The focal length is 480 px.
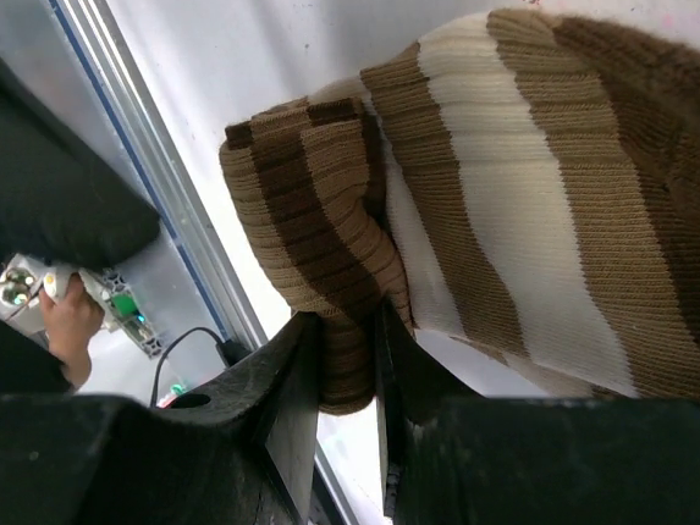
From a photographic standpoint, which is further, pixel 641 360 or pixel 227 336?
pixel 227 336

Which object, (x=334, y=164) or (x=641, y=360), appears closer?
(x=641, y=360)

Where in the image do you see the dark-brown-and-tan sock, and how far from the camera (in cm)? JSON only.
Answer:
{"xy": [517, 204], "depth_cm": 9.5}

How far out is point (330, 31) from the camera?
0.409ft

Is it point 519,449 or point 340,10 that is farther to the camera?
point 340,10

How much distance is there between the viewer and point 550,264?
0.311ft

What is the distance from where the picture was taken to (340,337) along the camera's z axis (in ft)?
0.434

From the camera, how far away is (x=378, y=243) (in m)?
0.130

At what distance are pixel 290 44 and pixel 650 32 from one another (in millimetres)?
99

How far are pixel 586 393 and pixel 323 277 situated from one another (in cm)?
6.8

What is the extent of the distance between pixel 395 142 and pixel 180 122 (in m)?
0.165

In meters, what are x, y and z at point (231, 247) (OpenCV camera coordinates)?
(-0.067, -0.009, 0.274)

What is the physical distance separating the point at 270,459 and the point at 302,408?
0.031 metres

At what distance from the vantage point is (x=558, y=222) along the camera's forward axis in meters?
0.089

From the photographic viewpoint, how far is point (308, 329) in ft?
0.384

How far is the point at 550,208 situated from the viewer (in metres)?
0.089

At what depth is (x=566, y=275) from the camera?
9.3 cm

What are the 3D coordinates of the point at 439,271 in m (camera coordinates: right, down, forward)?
(0.024, 0.002, 0.126)
